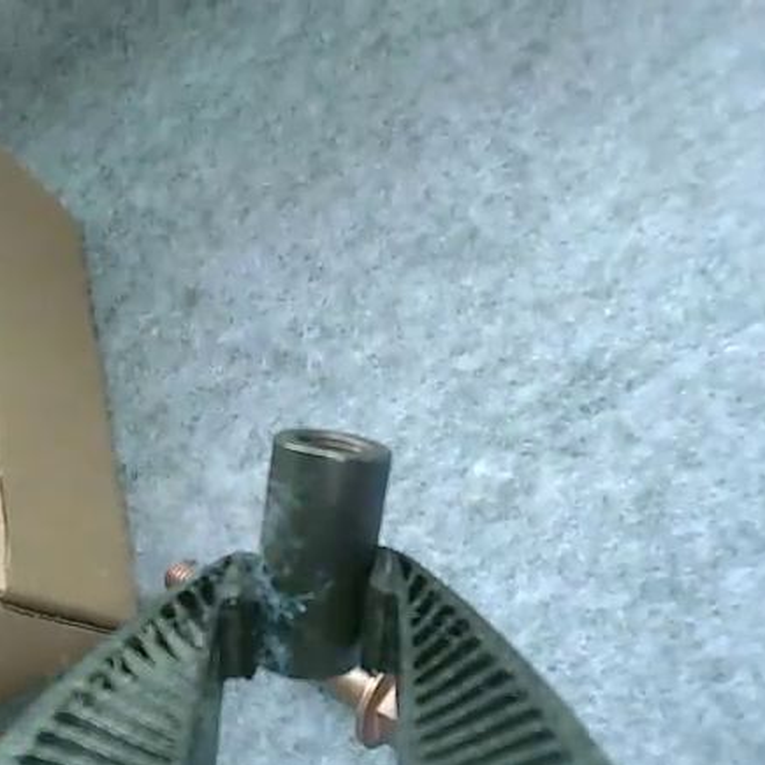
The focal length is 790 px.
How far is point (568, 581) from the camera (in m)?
0.164
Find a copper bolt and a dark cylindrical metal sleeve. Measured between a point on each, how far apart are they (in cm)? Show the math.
Copper bolt: at (368, 693), depth ~ 15.6 cm
Dark cylindrical metal sleeve: at (326, 493), depth ~ 10.7 cm
Offset in the image plane ~ 4.4 cm
Depth offset = 15.6 - 10.7 = 4.9 cm
Total distance = sqrt(offset in the image plane**2 + depth offset**2) = sqrt(4.4**2 + 4.9**2) = 6.6 cm
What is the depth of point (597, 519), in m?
0.167
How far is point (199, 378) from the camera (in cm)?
22.3
